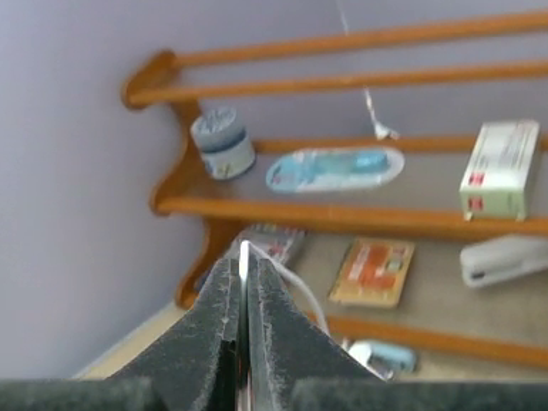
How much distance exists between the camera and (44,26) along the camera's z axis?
0.68 metres

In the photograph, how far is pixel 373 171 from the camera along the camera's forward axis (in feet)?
2.23

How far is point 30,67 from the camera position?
693 millimetres

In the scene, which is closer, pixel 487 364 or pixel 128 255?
pixel 487 364

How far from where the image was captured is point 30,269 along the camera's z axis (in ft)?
2.58

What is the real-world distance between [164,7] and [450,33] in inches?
13.87

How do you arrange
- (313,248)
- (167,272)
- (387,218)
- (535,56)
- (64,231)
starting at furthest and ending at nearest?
(167,272) → (313,248) → (64,231) → (387,218) → (535,56)

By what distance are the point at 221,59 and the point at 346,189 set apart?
0.22 m

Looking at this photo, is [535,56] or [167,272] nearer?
[535,56]

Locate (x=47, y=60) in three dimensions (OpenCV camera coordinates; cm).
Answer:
(-26.1, -16.7, 70.1)

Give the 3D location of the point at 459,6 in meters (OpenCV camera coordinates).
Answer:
(0.203, -0.220, 0.688)

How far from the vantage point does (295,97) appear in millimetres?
916

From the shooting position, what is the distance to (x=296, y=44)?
2.249ft

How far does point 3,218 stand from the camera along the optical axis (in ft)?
2.44

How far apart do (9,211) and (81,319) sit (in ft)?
0.65

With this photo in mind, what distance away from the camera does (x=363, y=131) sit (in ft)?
3.32

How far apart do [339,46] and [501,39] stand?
16.3 cm

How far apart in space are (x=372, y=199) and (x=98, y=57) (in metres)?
0.36

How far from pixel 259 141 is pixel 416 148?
0.21 meters

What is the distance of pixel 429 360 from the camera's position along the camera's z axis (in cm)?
67.3

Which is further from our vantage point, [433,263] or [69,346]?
[69,346]

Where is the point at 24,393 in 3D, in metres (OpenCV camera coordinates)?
(-0.014, 0.010, 0.034)

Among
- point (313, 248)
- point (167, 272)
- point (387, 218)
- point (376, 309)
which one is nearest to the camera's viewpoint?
point (387, 218)
